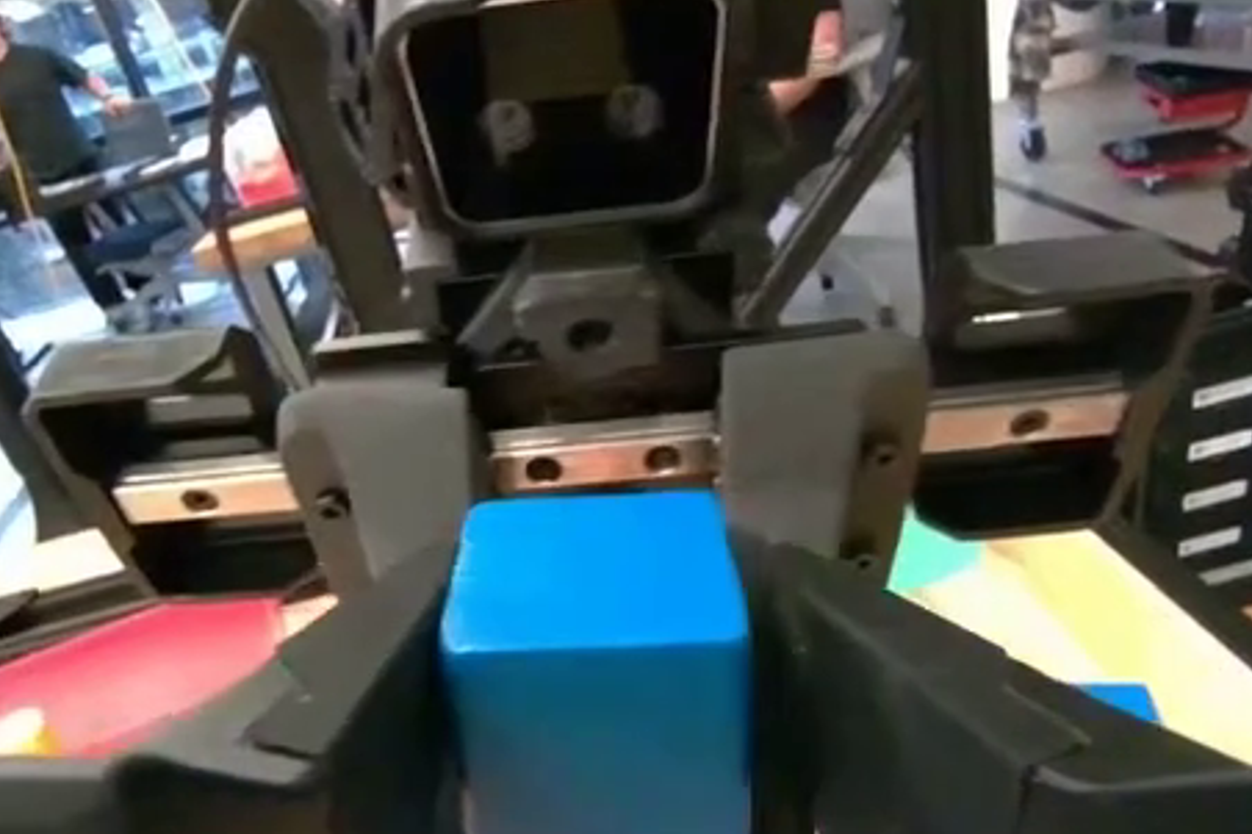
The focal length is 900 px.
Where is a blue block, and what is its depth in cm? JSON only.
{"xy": [596, 655], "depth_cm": 8.0}
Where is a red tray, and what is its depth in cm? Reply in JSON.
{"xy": [134, 671], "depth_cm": 52.3}
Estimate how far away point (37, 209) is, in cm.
378.9
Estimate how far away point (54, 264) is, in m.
4.022
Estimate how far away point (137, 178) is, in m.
3.938
